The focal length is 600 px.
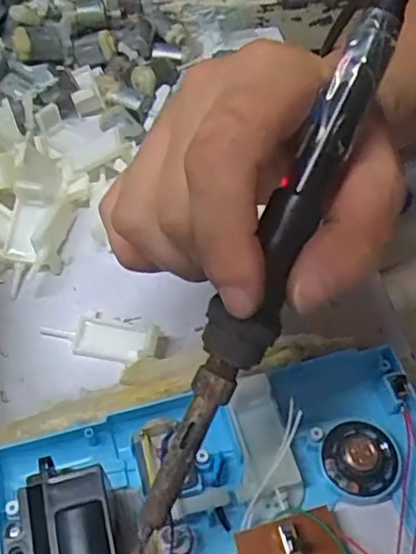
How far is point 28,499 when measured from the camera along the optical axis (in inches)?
8.01

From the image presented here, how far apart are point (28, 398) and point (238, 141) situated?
6.91 inches

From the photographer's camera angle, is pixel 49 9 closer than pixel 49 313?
No

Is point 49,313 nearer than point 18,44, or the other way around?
point 49,313

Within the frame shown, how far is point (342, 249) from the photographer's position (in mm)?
175

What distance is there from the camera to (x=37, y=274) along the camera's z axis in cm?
31.1

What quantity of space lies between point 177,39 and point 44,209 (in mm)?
163

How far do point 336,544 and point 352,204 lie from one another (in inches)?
4.65

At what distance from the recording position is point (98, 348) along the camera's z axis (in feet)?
0.950

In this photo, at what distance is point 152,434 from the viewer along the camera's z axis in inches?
8.64

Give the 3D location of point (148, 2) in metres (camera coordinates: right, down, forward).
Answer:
(-0.042, -0.191, 0.419)

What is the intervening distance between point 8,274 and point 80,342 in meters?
0.058

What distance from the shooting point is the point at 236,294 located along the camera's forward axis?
16.4 cm

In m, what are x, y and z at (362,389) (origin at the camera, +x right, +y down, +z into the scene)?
(0.064, 0.047, 0.248)

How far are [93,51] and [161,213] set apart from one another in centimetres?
25.4

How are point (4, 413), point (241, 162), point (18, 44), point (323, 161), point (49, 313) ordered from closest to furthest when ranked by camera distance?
point (241, 162)
point (323, 161)
point (4, 413)
point (49, 313)
point (18, 44)

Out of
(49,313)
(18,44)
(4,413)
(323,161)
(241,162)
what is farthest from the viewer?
(18,44)

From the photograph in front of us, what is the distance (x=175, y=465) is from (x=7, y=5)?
0.334 m

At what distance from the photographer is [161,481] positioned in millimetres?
180

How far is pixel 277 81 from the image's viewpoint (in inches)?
6.61

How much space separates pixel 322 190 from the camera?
18.3cm

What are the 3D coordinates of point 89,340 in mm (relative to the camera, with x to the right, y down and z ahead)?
(-57, 31, 290)
